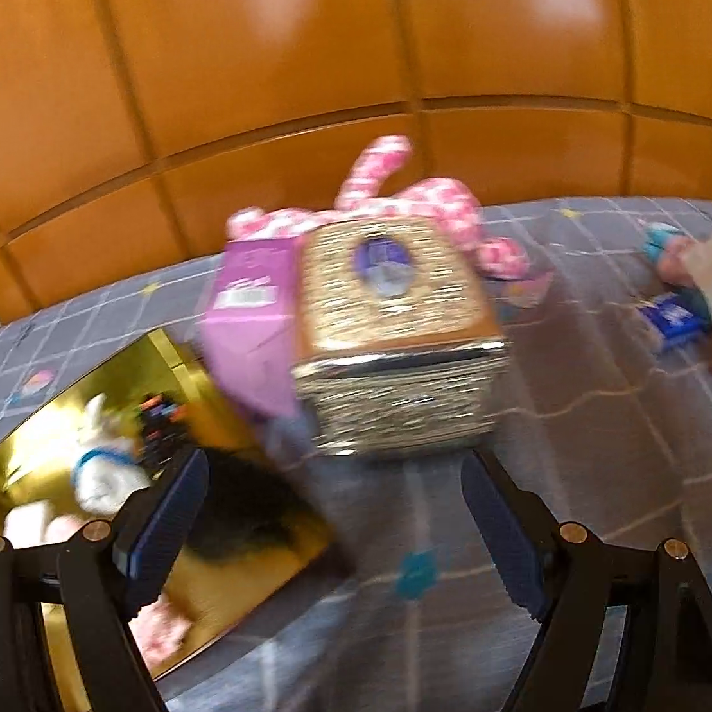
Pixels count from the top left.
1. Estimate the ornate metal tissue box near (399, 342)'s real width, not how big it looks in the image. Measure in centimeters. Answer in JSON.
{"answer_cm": 11.1}
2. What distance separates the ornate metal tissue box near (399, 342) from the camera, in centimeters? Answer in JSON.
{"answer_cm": 19.8}
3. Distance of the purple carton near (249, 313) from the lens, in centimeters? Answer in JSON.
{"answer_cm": 25.2}
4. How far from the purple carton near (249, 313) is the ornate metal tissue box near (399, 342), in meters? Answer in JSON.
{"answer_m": 0.105}
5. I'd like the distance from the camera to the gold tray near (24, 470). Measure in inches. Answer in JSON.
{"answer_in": 11.9}
